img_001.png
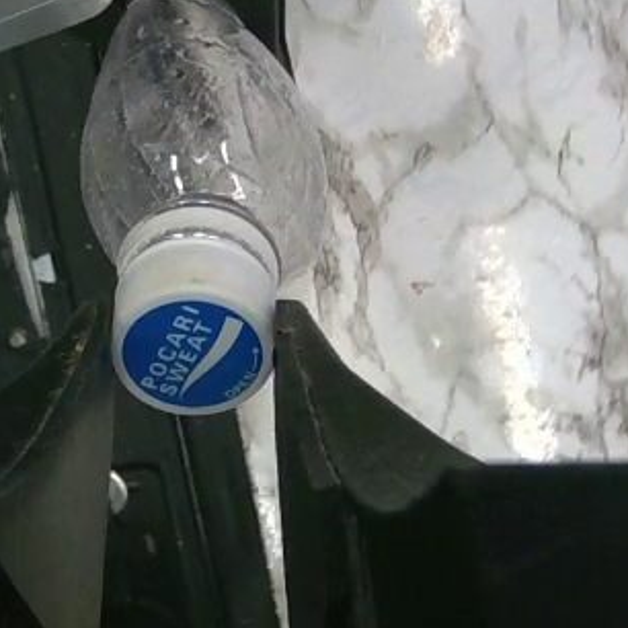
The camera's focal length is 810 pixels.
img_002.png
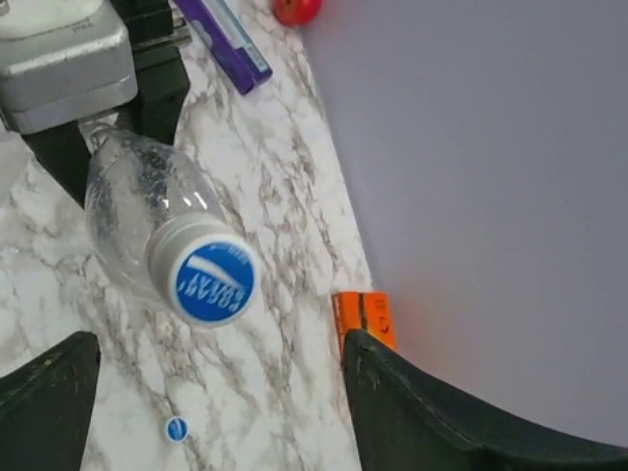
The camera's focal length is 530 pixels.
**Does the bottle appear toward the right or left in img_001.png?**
Left.

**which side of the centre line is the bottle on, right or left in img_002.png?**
Left.

